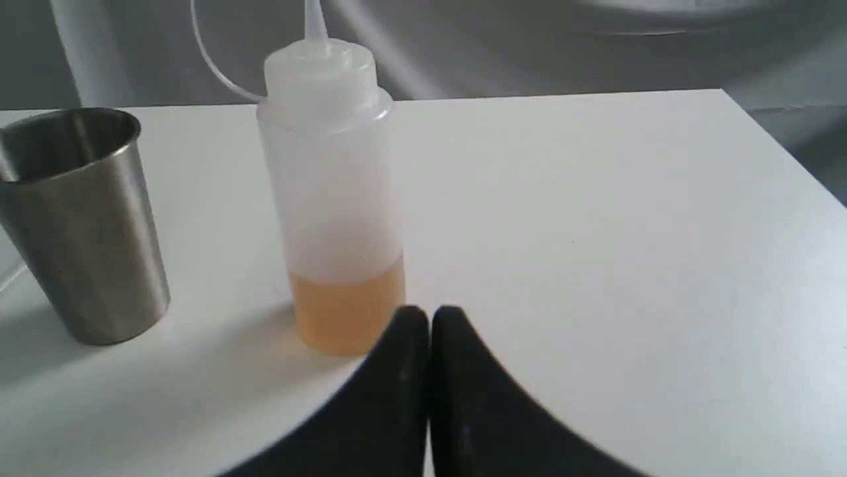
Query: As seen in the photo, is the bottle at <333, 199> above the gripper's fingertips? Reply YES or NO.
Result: YES
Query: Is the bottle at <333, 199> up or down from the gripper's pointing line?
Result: down
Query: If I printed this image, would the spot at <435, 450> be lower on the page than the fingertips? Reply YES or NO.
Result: YES
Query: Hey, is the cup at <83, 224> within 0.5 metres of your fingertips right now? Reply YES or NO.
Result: YES
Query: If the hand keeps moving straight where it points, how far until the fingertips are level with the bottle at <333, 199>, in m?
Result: 0.172 metres
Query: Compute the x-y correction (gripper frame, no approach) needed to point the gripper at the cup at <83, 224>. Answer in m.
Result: left by 0.182 metres / down by 0.045 metres
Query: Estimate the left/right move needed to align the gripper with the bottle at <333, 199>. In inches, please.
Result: left by 1.9 inches
